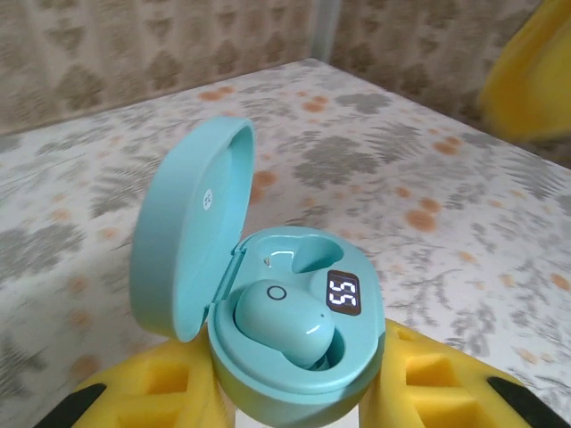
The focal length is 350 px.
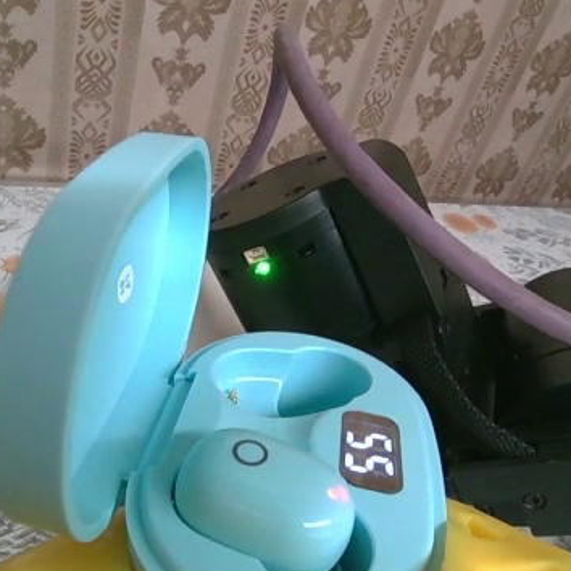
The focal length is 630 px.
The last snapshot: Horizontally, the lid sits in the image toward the left.
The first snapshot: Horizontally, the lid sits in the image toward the left.
